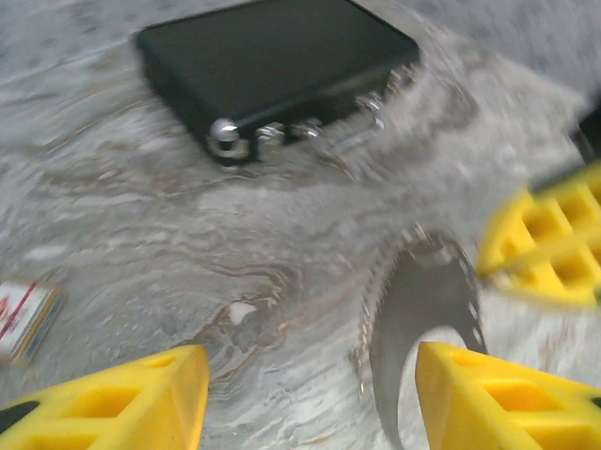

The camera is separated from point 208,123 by 34.9 centimeters.
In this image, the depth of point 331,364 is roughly 28.8 centimeters.
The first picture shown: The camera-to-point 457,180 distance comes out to 41.7 centimeters.
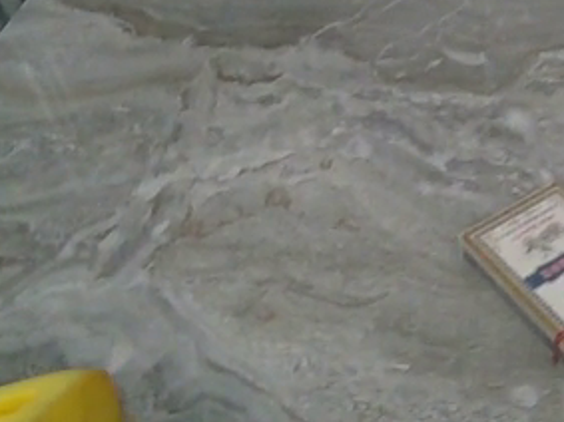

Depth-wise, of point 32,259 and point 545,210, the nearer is point 545,210.
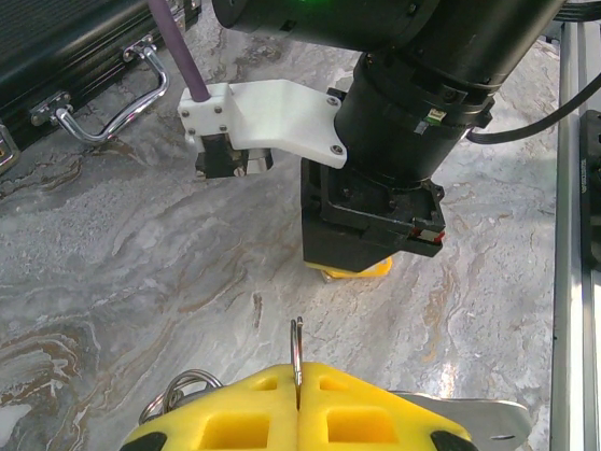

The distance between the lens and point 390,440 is 6.5 centimeters.
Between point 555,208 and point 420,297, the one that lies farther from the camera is point 555,208.
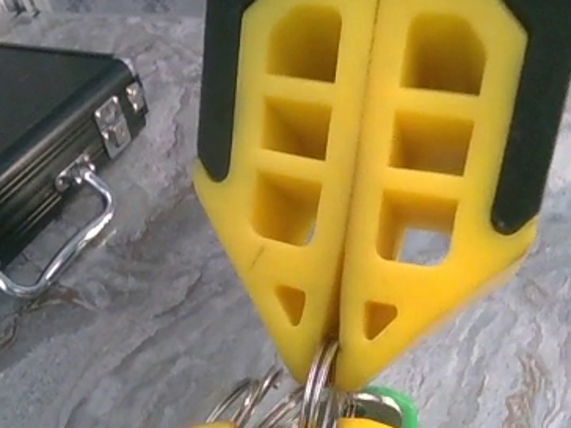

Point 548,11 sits 7.7 centimeters from the camera.
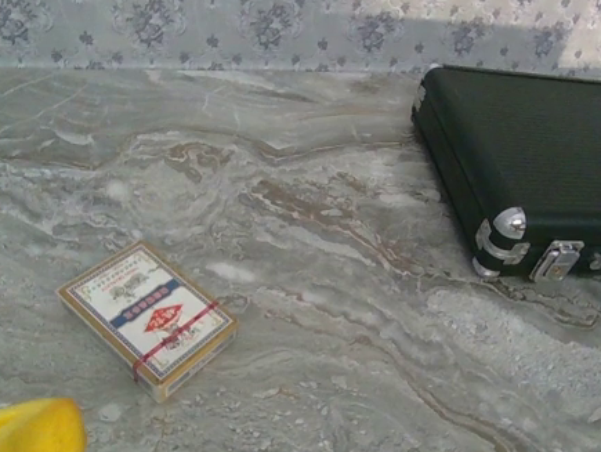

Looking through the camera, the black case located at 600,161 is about 40.7 centimeters away.
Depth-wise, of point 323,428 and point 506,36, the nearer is point 323,428.
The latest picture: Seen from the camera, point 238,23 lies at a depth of 54.0 centimeters.
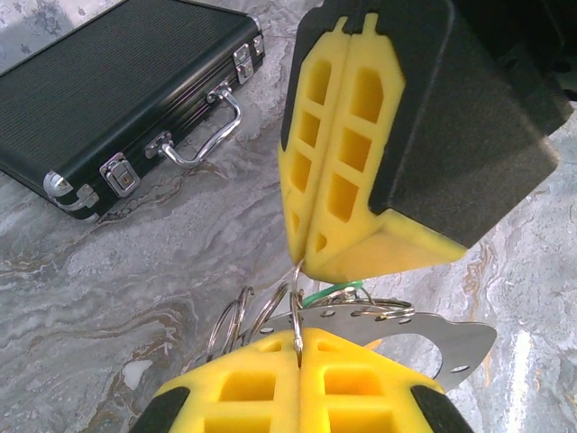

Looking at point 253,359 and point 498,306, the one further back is point 498,306.
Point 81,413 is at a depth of 24.4 centimeters.
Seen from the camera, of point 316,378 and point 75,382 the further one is point 75,382.
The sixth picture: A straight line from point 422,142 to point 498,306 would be 24.9 centimeters long.
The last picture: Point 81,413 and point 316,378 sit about 25.7 centimeters from each other.
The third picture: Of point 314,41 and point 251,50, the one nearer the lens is point 314,41.
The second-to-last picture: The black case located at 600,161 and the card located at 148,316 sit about 35.0 centimeters from each other.
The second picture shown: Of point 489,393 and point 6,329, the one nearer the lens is point 489,393.
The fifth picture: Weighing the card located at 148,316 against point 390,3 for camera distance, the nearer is the card located at 148,316.
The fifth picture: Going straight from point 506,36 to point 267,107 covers 32.0 centimeters.
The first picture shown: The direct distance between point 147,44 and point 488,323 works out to 44.3 centimeters.
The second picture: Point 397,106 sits 45.6 centimeters from the camera.
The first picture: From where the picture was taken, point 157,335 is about 28.9 centimeters away.
